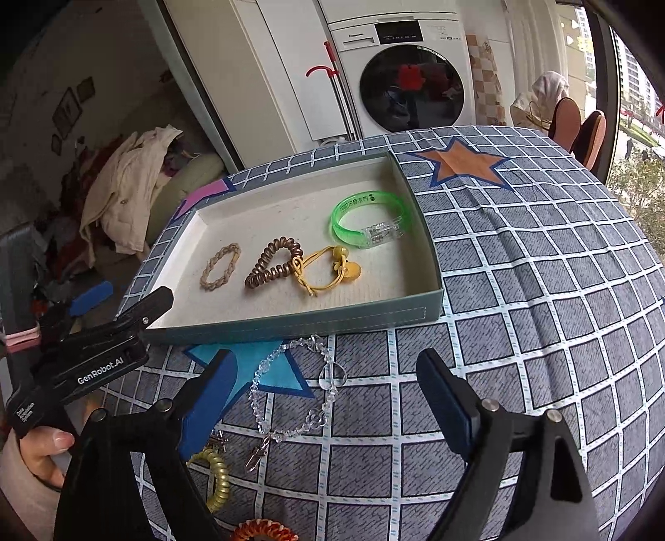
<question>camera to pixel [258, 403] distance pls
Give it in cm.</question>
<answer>I'd say 16.5 centimetres.</answer>
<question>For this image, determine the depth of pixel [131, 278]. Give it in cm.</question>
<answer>The camera is 107.8 centimetres from pixel [131, 278].</answer>
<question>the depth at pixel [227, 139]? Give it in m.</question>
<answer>Depth: 0.938 metres.</answer>
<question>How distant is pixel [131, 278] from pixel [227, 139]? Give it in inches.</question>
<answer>Just about 34.2 inches.</answer>
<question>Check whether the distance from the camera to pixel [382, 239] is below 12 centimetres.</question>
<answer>Nope</answer>
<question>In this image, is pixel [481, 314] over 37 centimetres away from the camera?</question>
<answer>Nope</answer>
